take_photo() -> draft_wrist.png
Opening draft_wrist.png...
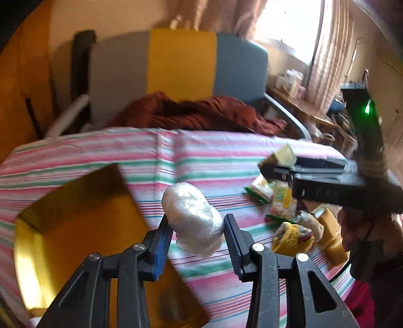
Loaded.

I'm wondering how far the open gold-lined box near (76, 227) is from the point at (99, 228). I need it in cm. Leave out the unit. 5.3
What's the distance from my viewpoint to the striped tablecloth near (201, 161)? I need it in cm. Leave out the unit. 35.1
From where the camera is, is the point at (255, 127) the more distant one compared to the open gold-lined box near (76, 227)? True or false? true
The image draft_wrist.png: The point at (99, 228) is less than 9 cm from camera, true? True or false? false
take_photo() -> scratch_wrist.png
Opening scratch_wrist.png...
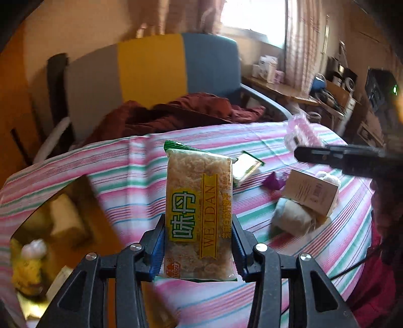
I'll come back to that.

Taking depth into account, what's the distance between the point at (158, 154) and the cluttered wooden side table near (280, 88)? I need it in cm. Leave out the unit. 111.0
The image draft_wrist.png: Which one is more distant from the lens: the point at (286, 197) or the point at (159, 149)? point at (159, 149)
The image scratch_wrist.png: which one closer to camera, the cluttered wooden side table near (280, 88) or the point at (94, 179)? point at (94, 179)
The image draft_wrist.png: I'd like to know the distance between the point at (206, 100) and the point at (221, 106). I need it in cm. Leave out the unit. 6.5
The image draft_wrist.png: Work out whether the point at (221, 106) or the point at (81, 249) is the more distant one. point at (221, 106)
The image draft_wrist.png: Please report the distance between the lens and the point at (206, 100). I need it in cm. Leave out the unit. 54.5
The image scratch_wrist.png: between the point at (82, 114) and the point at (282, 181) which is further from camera point at (82, 114)
